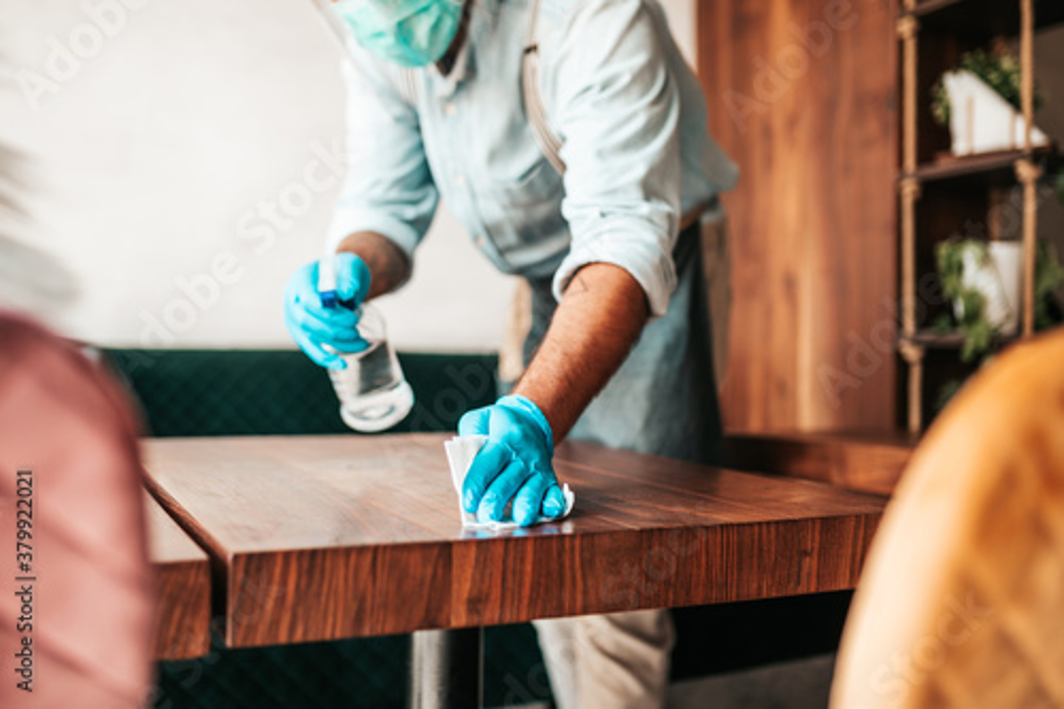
How long would the white planter @ (x=984, y=118) be if I held it up to a ruler?
(A) 0.9 m
(B) 0.1 m
(C) 0.4 m
(D) 0.2 m

D

Depth to the wooden table top @ (x=452, y=575), please.
(A) 1.8 m
(B) 1.2 m

B

Longest side of the wooden table top @ (x=452, y=575) — how long?
(A) 0.6 m
(B) 1.9 m
(C) 3.5 m
(D) 1.1 m

A

Compute the norm of the vector from the blue latex glove @ (x=511, y=463) to the wooden table top @ (x=452, y=575).
(A) 0.1 m
(B) 0.2 m
(C) 0.4 m
(D) 0.3 m

B

Range to the white cleaning cloth @ (x=458, y=477)?
(A) 2.3 m
(B) 1.4 m

B

Does the width of the white planter @ (x=984, y=118) exceed 0.2 m?
(A) Yes
(B) No

B

